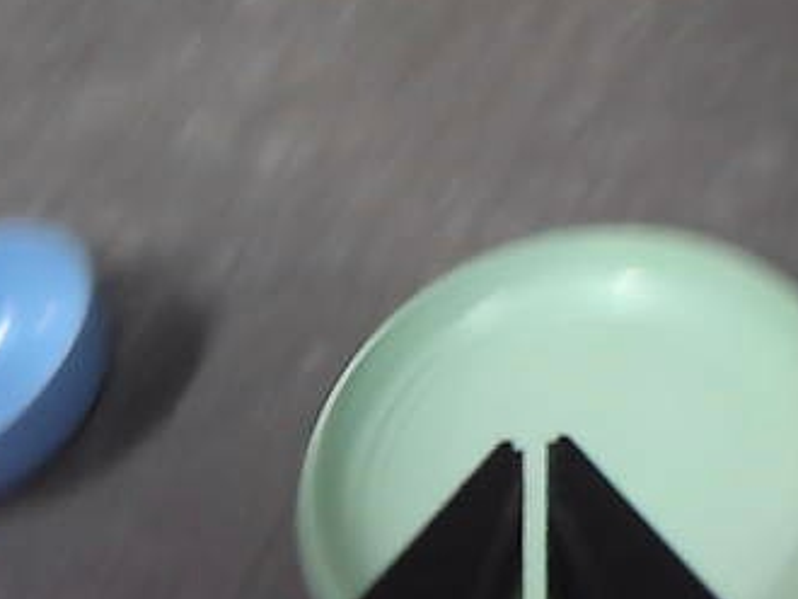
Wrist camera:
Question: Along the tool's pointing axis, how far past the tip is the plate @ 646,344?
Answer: 27.7 cm in the pointing direction.

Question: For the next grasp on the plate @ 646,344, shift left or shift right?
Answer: Going by the photo, right.

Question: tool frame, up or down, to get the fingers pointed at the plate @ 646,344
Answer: You'd move down.

